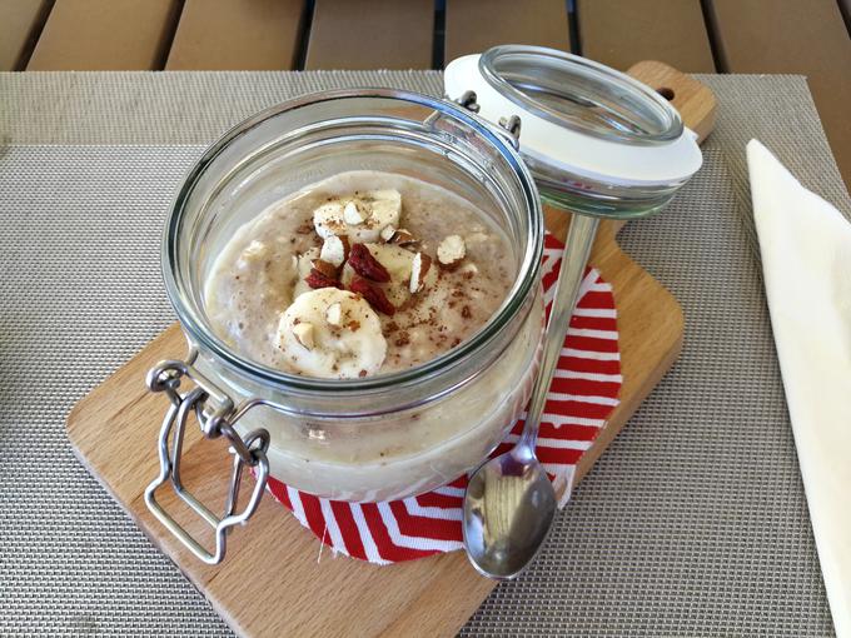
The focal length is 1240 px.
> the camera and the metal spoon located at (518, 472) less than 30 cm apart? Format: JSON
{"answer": false}
